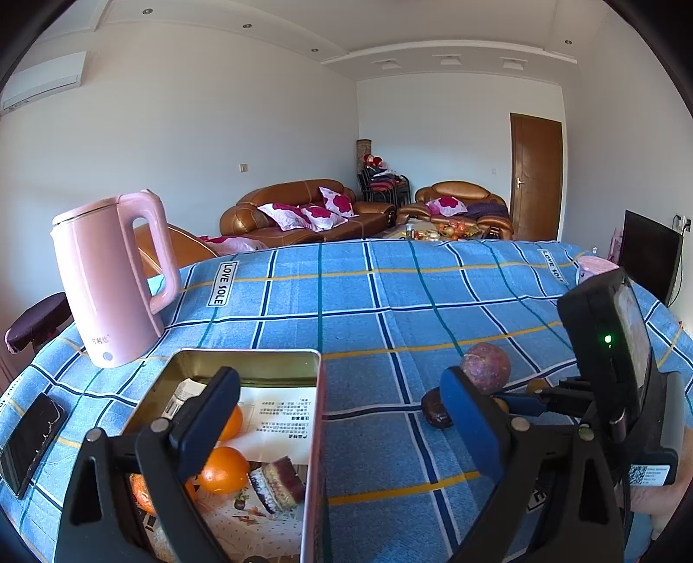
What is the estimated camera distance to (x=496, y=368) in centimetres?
19.1

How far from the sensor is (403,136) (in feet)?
12.042

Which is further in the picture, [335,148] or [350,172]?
[350,172]

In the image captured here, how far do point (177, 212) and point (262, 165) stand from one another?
1139 millimetres

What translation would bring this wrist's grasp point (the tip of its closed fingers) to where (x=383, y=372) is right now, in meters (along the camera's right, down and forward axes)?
(0.045, 0.041, 0.123)

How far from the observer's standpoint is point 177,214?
1955 millimetres

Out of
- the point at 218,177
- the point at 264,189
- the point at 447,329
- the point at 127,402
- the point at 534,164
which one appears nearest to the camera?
the point at 127,402

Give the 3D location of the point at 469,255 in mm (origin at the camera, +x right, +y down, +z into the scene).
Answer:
(229, -71, 420)

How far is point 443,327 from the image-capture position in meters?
0.311

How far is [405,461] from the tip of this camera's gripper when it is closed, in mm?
104

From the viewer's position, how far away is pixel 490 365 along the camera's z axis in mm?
194

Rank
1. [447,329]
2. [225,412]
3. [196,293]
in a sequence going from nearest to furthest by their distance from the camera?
[225,412] < [447,329] < [196,293]

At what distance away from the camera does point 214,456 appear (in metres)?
0.140

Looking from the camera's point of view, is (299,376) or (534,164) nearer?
(299,376)

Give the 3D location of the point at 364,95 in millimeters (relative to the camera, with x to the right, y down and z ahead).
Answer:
(446, -3520, 3650)

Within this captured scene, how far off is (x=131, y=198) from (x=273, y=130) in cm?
301.7

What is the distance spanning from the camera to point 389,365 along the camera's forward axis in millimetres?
261

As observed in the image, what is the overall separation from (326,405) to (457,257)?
0.329 m

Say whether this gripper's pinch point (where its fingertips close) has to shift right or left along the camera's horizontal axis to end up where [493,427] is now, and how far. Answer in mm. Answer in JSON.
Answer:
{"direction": "right", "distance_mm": 50}

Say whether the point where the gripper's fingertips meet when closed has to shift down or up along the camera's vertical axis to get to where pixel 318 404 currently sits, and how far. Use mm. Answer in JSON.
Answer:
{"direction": "down", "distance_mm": 39}

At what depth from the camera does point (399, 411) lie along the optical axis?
0.682ft

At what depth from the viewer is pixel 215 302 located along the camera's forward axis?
0.371m

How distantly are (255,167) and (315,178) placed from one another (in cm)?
104.0

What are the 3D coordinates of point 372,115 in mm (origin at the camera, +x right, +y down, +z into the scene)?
(579, -3102, 3762)

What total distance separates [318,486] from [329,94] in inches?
173.80

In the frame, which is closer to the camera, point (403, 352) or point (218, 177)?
point (403, 352)

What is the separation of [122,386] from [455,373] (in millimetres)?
332
